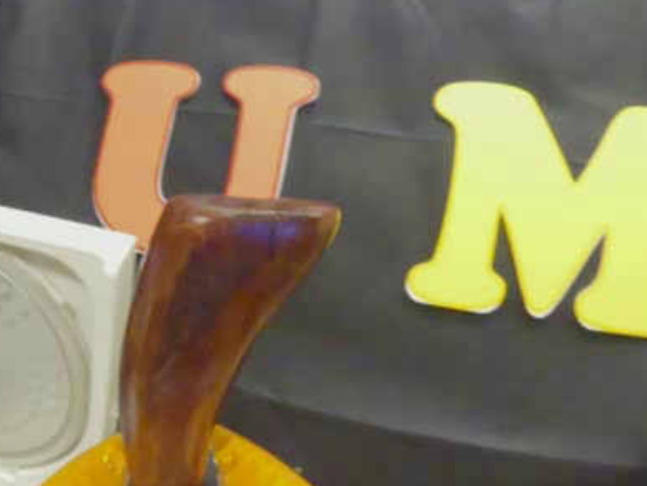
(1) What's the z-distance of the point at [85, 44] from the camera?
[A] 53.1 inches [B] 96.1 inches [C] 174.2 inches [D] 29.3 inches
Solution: [D] 29.3 inches
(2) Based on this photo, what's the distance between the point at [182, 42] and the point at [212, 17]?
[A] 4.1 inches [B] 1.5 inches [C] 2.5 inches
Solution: [C] 2.5 inches
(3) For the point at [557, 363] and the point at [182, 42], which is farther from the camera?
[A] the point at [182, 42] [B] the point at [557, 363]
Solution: [A] the point at [182, 42]
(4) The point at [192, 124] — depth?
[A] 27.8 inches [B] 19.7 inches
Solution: [A] 27.8 inches
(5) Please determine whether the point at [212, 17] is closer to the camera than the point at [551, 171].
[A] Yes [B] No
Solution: [B] No
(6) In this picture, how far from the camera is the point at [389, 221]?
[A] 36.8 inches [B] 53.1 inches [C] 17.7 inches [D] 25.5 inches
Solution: [D] 25.5 inches
